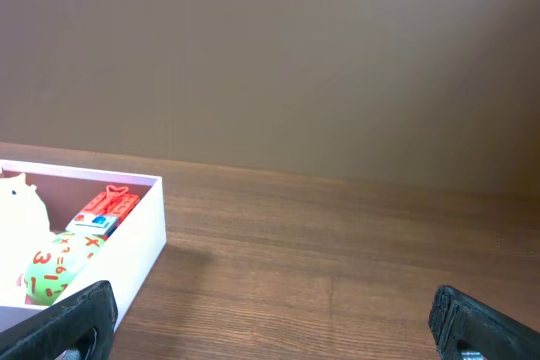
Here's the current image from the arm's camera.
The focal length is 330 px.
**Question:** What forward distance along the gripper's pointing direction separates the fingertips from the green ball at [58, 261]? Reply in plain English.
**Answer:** Along the tool axis, the green ball at [58, 261] sits beyond the tool tip by 12.3 centimetres.

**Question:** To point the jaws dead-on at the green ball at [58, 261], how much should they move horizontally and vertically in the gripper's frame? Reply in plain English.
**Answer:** In the gripper frame, pointing the fingers straight at the green ball at [58, 261] calls for a shift of 16.8 centimetres left and 8.7 centimetres down.

